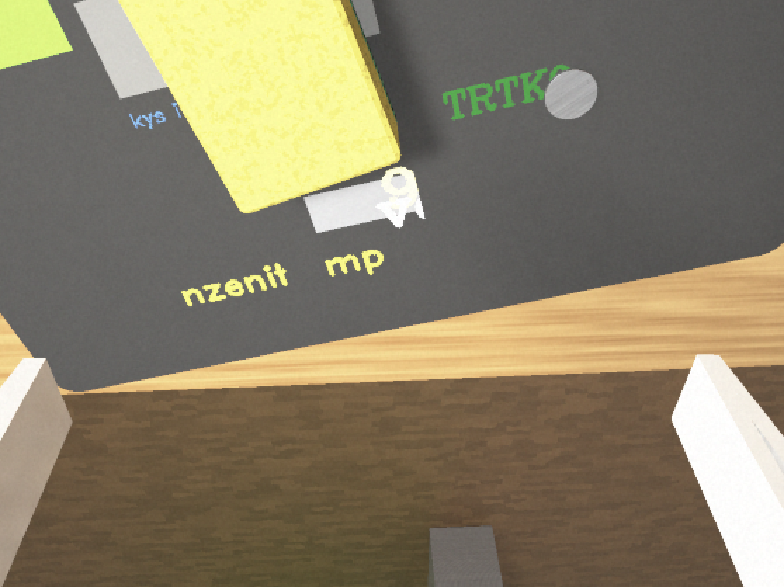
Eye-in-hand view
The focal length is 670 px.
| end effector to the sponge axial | 143 millimeters |
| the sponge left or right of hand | left |
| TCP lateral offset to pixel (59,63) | left 118 millimeters |
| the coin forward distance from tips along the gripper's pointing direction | 178 millimeters |
